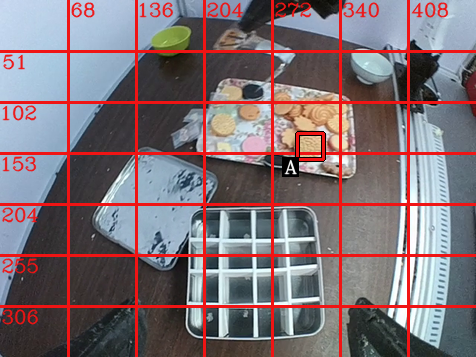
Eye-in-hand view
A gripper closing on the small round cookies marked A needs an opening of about 5 cm.
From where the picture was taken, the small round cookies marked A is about 43 cm away.
